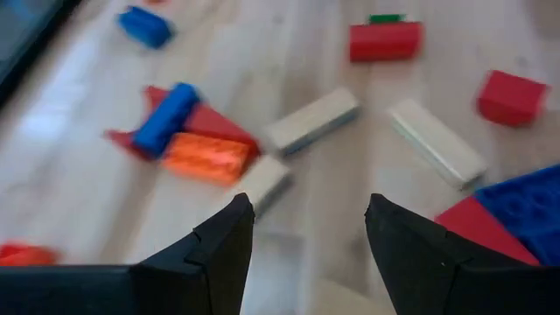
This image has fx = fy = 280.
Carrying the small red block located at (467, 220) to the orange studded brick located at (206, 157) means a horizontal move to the left in the frame.
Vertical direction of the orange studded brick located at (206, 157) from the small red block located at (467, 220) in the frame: up
